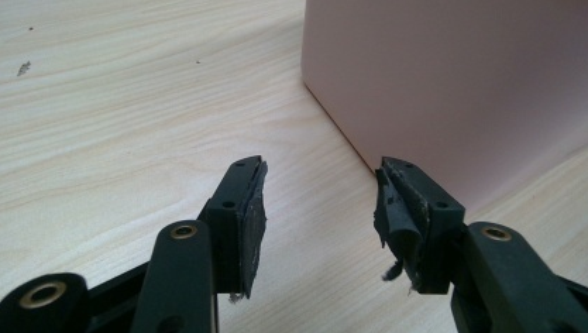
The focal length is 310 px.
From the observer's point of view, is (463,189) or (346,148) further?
(346,148)

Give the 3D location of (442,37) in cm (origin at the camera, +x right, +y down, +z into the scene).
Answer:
(5.4, -4.7, 10.9)

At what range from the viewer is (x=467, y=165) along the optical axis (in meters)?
0.13

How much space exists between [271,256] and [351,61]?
110 millimetres

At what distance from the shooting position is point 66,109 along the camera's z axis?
0.19m

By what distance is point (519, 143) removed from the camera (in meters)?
0.11

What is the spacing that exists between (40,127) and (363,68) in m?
0.19

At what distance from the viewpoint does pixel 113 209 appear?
15.6 centimetres

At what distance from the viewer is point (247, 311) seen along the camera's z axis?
5.29 inches

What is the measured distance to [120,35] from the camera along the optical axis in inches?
9.39

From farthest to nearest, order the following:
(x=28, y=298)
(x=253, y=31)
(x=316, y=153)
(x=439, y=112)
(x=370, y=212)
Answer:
(x=253, y=31)
(x=316, y=153)
(x=370, y=212)
(x=439, y=112)
(x=28, y=298)

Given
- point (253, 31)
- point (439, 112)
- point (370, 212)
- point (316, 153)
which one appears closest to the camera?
point (439, 112)

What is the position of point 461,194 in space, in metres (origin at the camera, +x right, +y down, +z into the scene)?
(0.073, 0.012, 0.131)

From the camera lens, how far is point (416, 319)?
0.14 meters

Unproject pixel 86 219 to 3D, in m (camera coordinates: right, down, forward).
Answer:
(-0.103, 0.026, 0.152)

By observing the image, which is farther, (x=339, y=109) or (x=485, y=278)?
(x=339, y=109)

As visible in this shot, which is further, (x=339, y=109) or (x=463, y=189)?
(x=339, y=109)

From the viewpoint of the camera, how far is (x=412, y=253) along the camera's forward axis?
7.9cm

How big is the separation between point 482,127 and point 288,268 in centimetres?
10.3

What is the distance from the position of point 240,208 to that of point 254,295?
0.257 feet

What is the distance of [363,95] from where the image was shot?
16.6 centimetres

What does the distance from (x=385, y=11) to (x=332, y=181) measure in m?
0.09

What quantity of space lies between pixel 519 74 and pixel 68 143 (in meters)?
0.22
